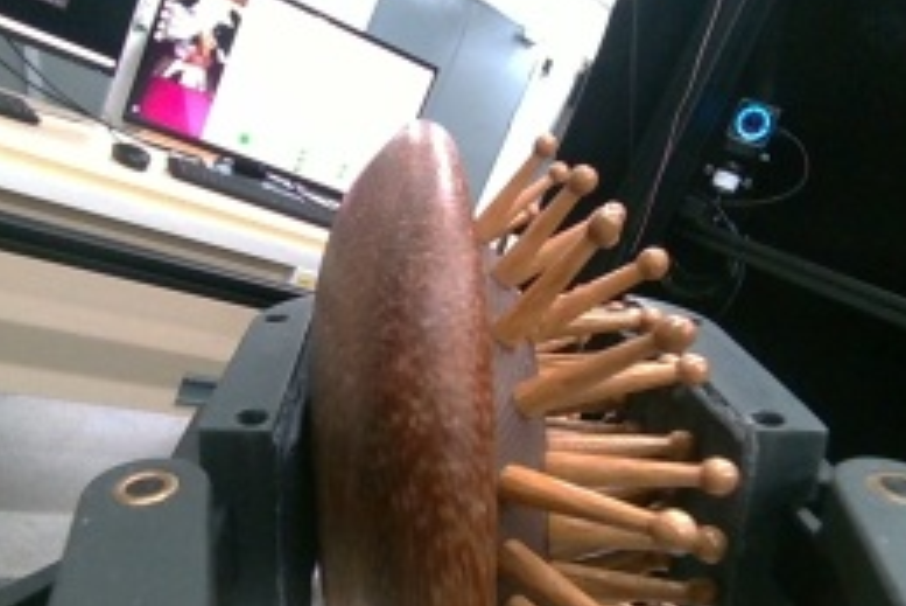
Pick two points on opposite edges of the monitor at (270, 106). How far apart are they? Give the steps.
Actual span ≈ 35.1 cm
Endpoints: (248, 166), (308, 9)
Span in the image = √((308 − 248)² + (166 − 9)²) = 168 px
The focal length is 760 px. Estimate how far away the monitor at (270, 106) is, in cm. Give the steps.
Distance from the camera = focal length × actual span / span in the image = 760 × 35.1 / 168 = 158.8 cm
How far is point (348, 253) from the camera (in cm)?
8.3
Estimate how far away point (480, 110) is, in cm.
501.4
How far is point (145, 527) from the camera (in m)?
0.067
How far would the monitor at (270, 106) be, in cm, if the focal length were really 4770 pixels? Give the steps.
Distance from the camera = focal length × actual span / span in the image = 4770 × 35.1 / 168 = 996.6 cm
